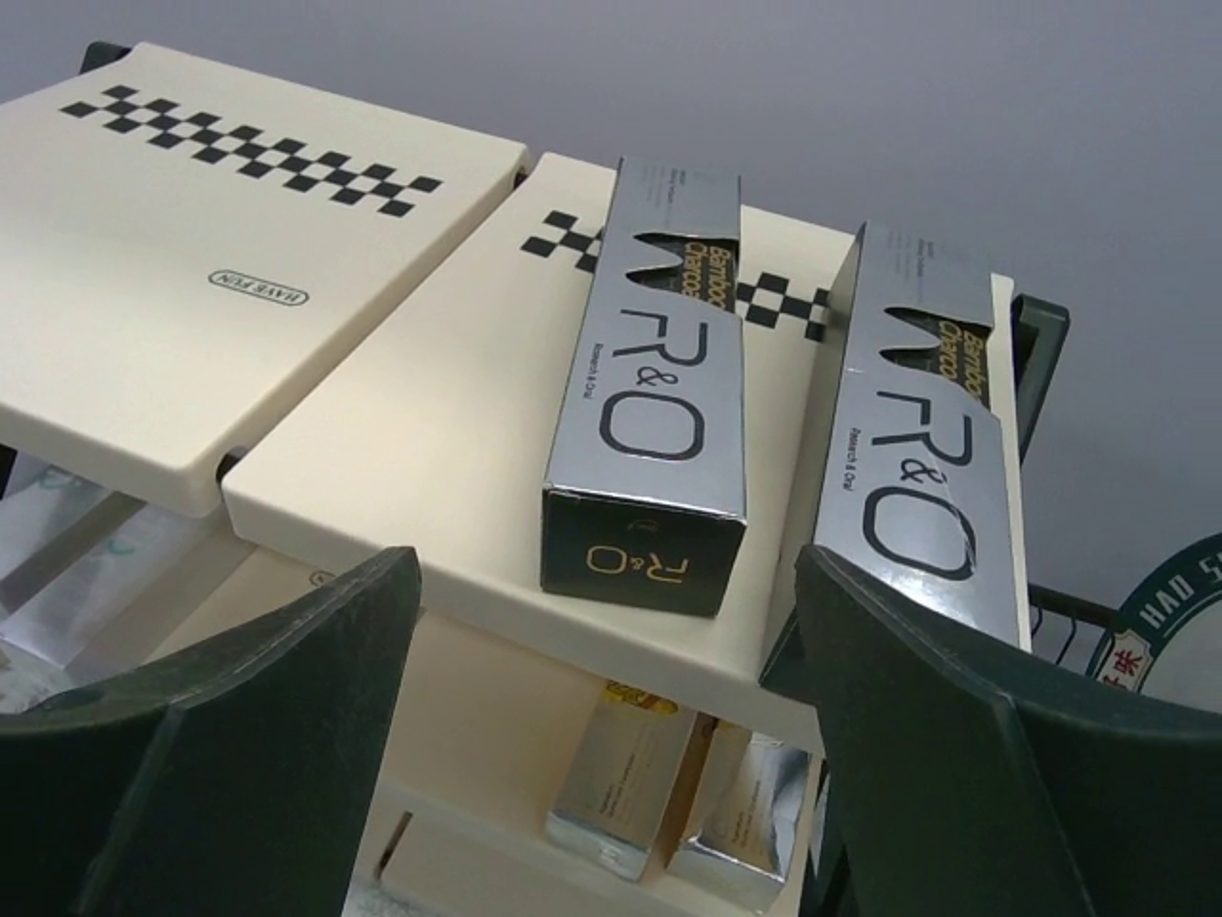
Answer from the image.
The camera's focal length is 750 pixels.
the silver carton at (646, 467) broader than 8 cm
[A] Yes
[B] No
[B]
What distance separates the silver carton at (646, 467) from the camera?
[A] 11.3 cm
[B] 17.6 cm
[B]
